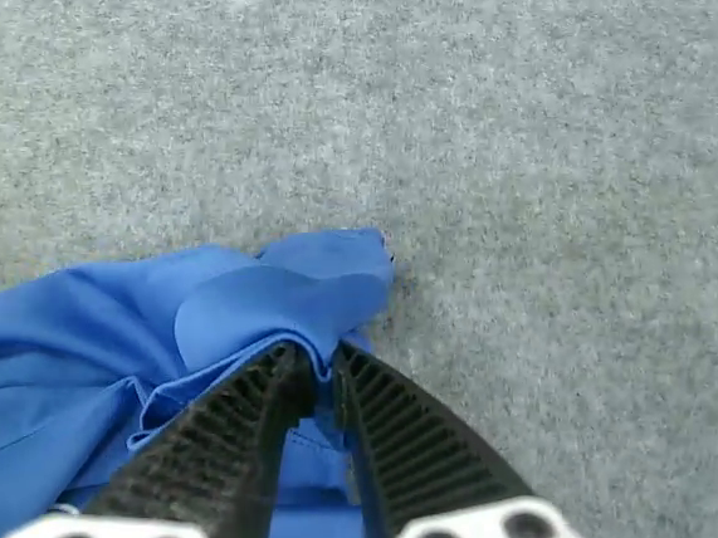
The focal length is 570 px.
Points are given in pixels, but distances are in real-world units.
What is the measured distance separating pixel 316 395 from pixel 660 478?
20.6 cm

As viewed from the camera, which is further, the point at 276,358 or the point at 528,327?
the point at 528,327

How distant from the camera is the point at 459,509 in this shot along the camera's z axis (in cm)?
8.1

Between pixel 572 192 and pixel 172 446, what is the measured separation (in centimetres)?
24.1

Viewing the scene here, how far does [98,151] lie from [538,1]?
0.235 metres

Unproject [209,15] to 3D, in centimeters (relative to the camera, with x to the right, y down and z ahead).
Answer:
(-7.6, -12.9, 28.9)

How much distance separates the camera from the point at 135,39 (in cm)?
28.6

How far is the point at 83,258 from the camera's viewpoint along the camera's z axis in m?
0.266

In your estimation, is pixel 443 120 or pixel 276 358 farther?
pixel 443 120

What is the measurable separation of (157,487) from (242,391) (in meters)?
0.027

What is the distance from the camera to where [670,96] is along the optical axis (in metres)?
0.288

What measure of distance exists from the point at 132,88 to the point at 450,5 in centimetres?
16.7

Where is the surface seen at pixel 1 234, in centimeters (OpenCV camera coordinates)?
(-16.9, -1.6, 26.9)

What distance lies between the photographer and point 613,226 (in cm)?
27.9

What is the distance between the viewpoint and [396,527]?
80mm

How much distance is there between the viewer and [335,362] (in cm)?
12.3

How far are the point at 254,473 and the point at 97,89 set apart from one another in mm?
252

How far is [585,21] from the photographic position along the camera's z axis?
0.955 feet

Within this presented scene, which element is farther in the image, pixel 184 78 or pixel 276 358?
pixel 184 78

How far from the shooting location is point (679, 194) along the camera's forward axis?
282 millimetres

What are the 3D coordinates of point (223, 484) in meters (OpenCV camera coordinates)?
(-0.020, 0.032, 0.087)
